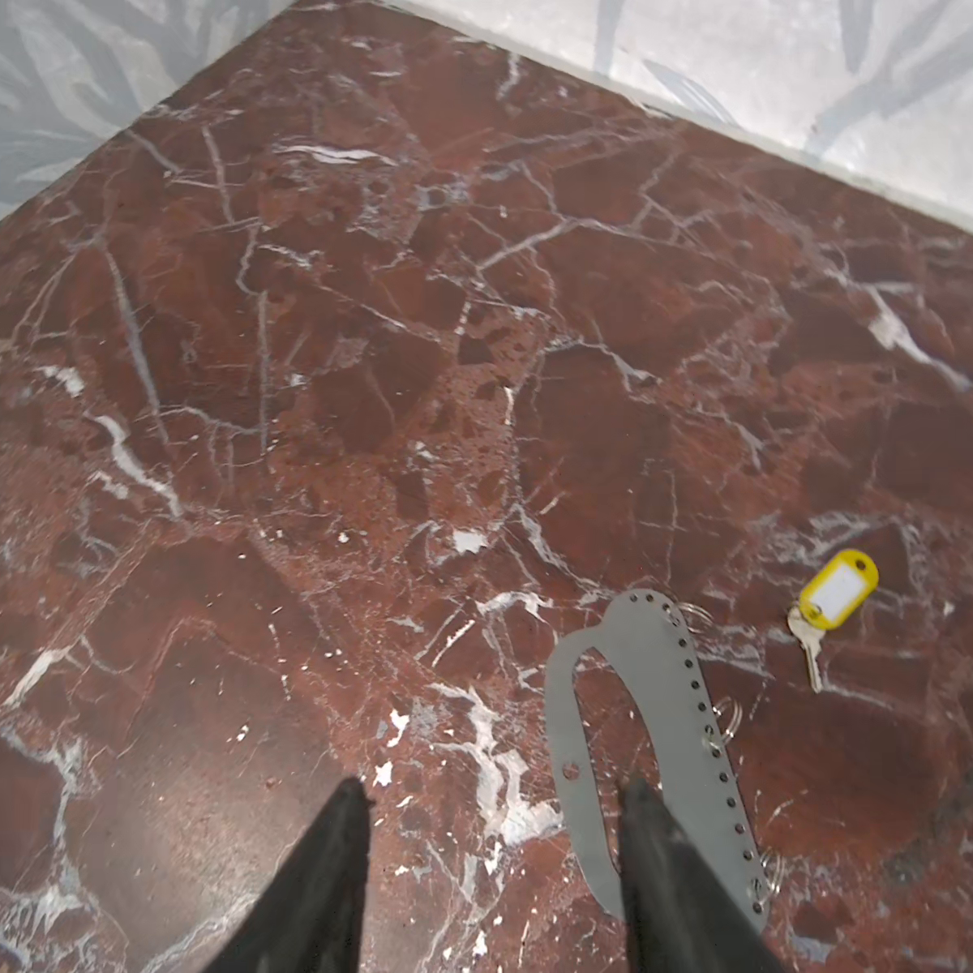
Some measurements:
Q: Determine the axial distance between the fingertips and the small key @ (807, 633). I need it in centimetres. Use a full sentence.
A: In the gripper's forward direction, the gap from the tips to the small key @ (807, 633) measures 15.8 centimetres.
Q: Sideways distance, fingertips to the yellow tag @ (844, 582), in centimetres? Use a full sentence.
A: The TCP must translate sideways to align with the yellow tag @ (844, 582), by 19.1 centimetres right.
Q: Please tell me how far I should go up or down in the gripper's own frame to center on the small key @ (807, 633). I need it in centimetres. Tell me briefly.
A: Move the gripper 10.2 centimetres down.
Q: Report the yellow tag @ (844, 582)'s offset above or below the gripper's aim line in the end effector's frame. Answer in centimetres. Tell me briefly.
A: Shift 8.2 centimetres down.
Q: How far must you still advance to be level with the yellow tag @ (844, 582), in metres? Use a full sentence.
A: Depth-wise, along the approach, the yellow tag @ (844, 582) lies in front of the fingers by 0.173 metres.
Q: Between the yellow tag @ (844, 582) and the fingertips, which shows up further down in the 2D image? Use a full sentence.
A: In the 2D image, the fingertips appear further down.
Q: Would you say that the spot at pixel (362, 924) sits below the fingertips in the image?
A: Yes.
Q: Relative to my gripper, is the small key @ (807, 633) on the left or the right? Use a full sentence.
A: In this image, the small key @ (807, 633) sits on the gripper's right.
